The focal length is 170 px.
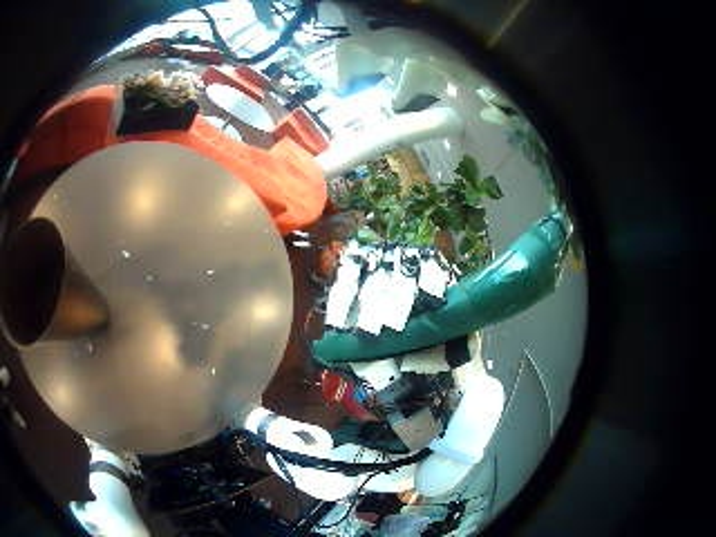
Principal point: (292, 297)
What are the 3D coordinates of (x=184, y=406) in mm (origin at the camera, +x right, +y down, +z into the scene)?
(-256, 262, 315)

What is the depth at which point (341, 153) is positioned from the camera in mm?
2123

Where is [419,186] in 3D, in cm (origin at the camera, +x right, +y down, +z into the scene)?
(143.7, -124.3, 133.7)

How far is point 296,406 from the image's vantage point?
160.9 centimetres

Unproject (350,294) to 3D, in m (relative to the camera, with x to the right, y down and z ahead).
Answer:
(0.050, -0.003, 0.137)

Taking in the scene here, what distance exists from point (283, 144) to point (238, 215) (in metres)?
1.99

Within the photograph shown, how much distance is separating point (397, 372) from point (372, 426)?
105.46 inches

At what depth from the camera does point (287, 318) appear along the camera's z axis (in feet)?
2.06

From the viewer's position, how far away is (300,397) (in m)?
1.68

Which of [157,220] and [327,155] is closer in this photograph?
[157,220]

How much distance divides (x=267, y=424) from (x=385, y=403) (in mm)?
391

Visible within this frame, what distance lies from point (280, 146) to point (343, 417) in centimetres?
390.7

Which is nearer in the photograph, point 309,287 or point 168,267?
point 168,267

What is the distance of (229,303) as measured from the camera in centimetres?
46.1

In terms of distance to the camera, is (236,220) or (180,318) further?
(236,220)

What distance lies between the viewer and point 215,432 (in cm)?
35.1

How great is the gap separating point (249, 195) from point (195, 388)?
0.66 m

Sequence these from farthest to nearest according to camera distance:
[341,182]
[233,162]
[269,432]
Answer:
1. [341,182]
2. [233,162]
3. [269,432]

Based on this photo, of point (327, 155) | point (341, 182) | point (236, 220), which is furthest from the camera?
point (341, 182)

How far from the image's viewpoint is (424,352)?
3.67 inches

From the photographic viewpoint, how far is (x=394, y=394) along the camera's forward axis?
11.9cm

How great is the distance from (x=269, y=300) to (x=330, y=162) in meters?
2.99

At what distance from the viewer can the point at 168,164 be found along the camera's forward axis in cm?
34.0
